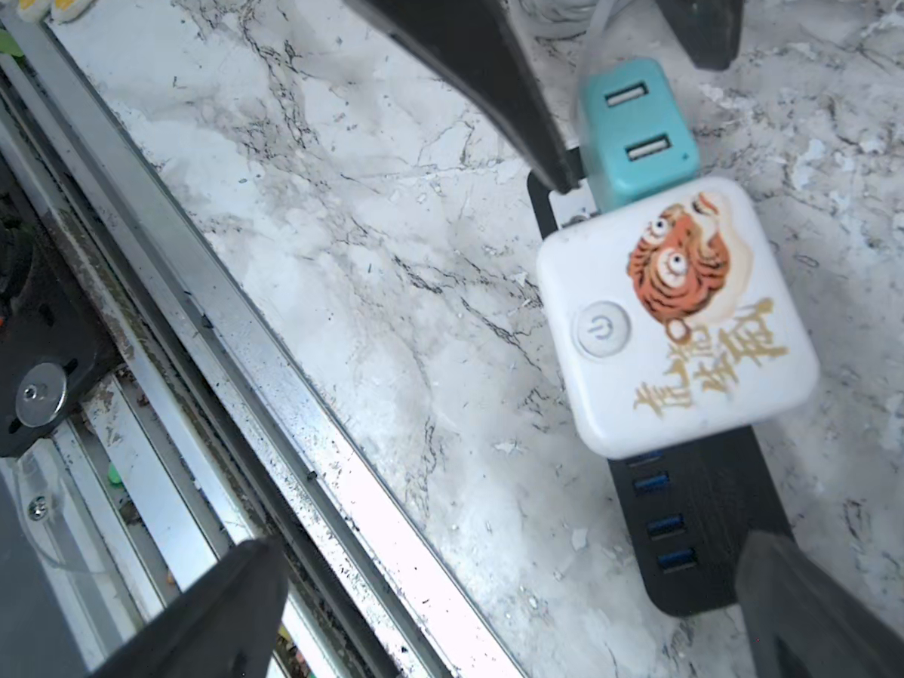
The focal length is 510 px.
Prompt: I want to point straight at the teal plug. In my camera view, up or down?
Response: Up

Prompt: Is the teal plug leftwards compared to the claw?
Response: No

Prompt: How far must you still advance to be level with the teal plug?
Response: ~78 millimetres

